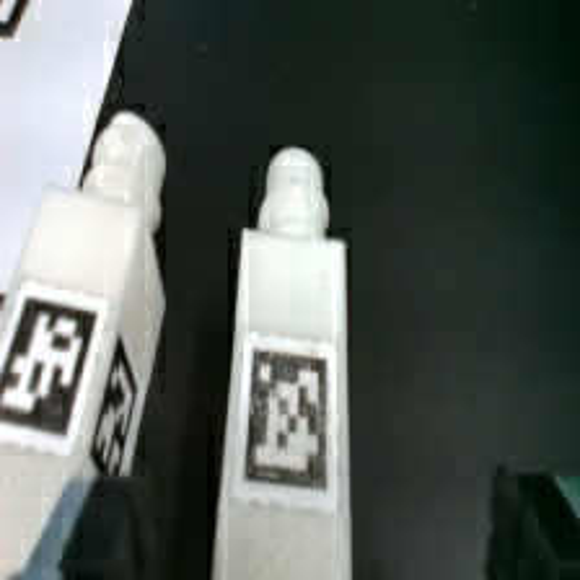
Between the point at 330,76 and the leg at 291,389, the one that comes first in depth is the leg at 291,389.
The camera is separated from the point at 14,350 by 4.1 inches.
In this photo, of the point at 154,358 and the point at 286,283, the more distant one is the point at 154,358.
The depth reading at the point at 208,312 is 5.7 inches.
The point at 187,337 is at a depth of 5.6 inches.
